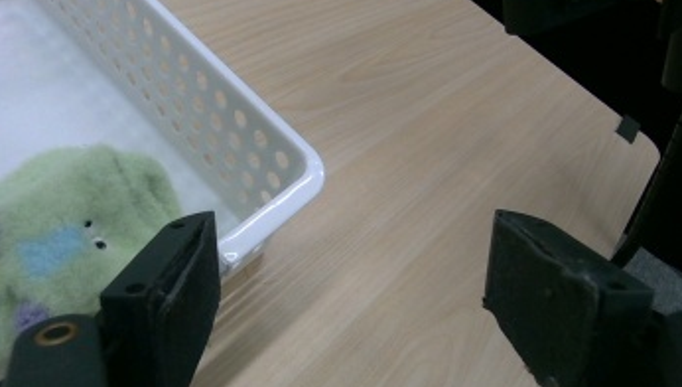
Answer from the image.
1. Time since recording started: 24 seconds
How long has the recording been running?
The recording has been running for 24 seconds.
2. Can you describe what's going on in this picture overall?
A gripper with two dark jaws is held open above a light wood-grain table. To the left is a white plastic basket with rows of holes in its side, holding a fuzzy green item with blue and purple patches. The far side of the table gives way to a dark area at the upper right.
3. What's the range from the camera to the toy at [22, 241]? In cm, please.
16 centimeters
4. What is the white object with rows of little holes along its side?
It is a white plastic basket.
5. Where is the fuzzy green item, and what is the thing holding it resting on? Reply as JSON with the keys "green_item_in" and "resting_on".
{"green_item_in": "white basket", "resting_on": "wooden table"}
